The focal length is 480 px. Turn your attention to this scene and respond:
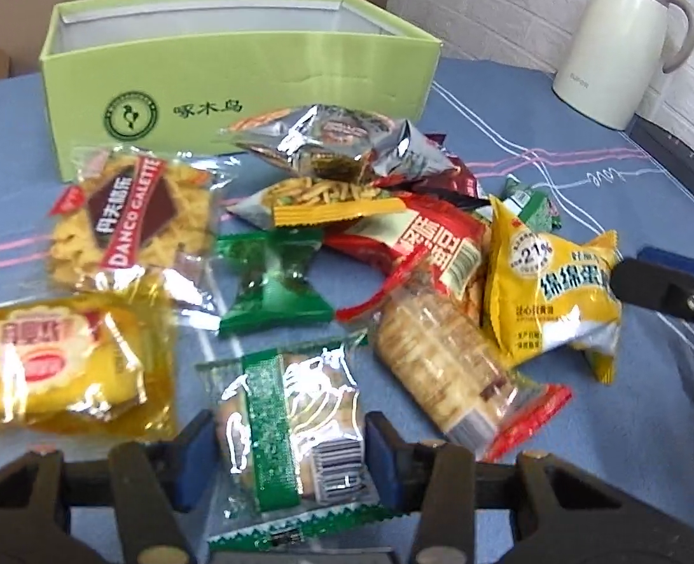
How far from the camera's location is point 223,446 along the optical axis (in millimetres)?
133

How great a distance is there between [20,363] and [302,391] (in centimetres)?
10.3

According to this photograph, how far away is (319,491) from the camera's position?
0.13m

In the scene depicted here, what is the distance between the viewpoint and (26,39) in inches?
22.90

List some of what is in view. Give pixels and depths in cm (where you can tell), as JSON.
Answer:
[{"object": "green candy pack", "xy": [275, 284], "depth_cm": 20.5}, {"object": "silver bag", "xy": [329, 138], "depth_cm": 22.4}, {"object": "white thermos jug", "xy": [615, 42], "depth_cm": 50.4}, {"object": "yellow biscuit pack", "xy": [49, 367], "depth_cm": 14.2}, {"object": "red cracker pack", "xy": [450, 367], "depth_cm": 19.4}, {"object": "clear green-banded biscuit packet", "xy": [291, 430]}]

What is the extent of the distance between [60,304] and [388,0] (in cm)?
122.7

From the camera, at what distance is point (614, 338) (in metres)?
0.22

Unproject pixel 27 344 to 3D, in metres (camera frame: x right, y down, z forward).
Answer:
(-0.114, 0.022, 0.142)

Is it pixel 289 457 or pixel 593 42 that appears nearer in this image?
pixel 289 457

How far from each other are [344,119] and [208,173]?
0.08 meters

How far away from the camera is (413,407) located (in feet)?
0.68

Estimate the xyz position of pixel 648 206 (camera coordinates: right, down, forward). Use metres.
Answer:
(0.324, -0.083, 0.430)

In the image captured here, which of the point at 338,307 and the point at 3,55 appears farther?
the point at 3,55

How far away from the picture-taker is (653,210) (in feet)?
1.40

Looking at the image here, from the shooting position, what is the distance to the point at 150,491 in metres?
0.07

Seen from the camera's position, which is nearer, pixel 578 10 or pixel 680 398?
pixel 680 398

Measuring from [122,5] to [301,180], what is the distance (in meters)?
0.27

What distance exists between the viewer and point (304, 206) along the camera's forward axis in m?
0.22
